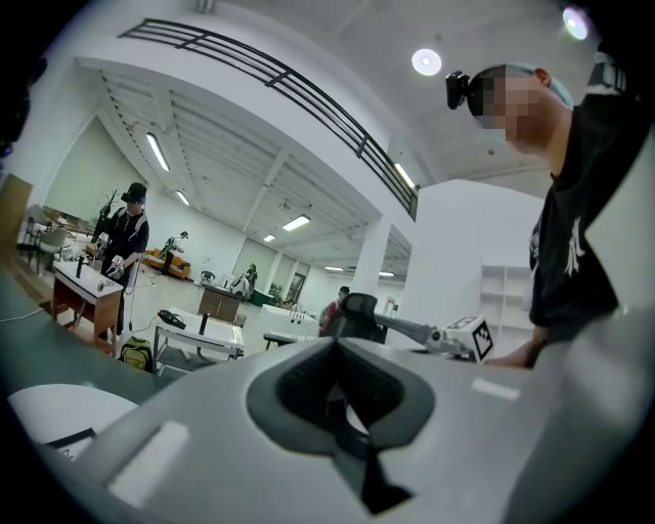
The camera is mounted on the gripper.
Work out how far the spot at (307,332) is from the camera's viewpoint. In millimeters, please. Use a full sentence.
Along the camera's viewing axis, the spot at (307,332) is 4123 mm out.
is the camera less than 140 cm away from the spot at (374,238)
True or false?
false
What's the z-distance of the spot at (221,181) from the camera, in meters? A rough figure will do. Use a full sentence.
In this image, the depth of the spot at (221,181) is roughly 2.72 m.
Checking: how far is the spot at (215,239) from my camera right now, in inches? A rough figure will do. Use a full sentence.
The spot at (215,239) is at a depth of 188 in.
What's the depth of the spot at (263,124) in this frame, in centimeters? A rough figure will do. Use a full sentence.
The camera sees the spot at (263,124) at a depth of 112 cm.
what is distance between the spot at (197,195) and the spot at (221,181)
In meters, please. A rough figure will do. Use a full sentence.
Taking depth into account, the spot at (197,195) and the spot at (221,181) are 1.99 m apart.
